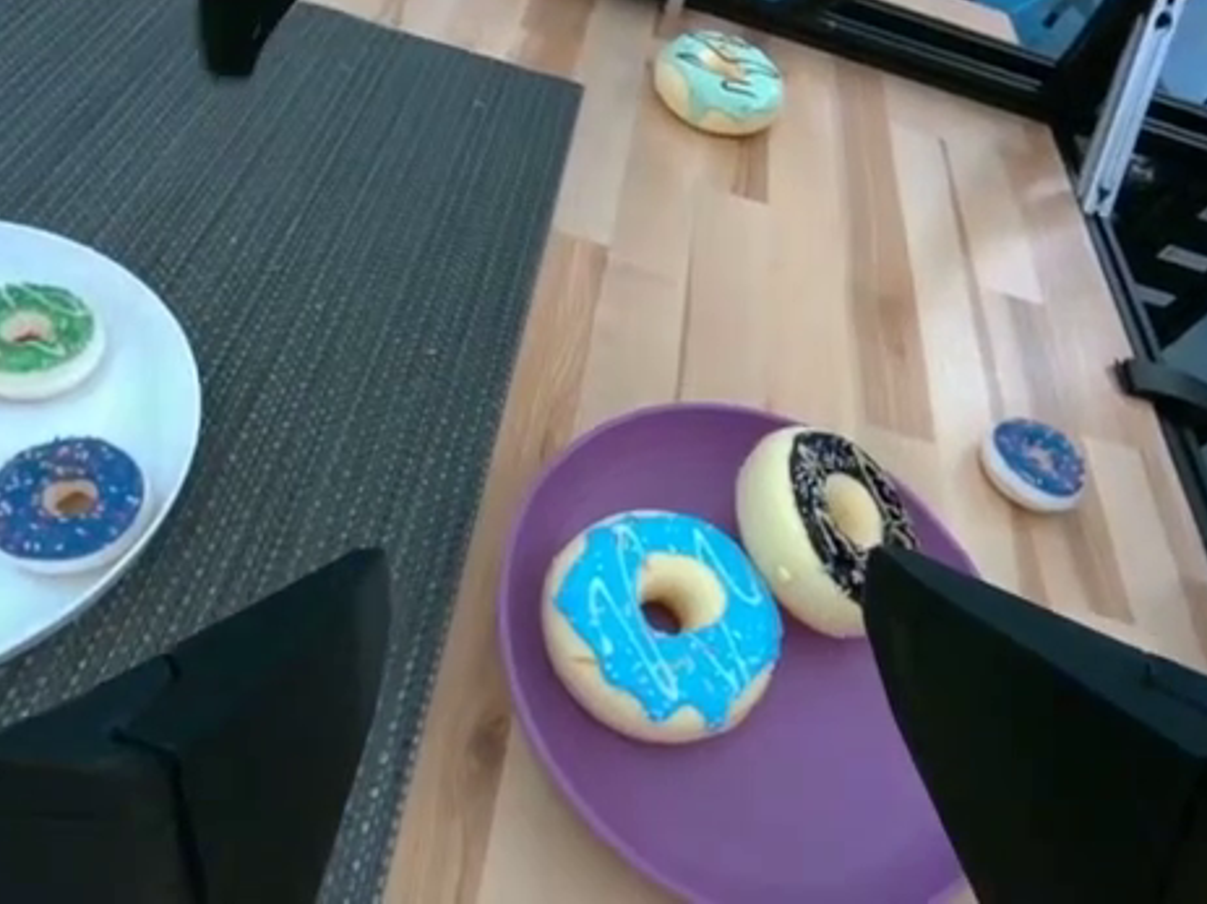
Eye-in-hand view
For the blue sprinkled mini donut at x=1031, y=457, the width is 0.048 m.
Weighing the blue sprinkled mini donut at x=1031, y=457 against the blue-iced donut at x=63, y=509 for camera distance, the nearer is the blue-iced donut.
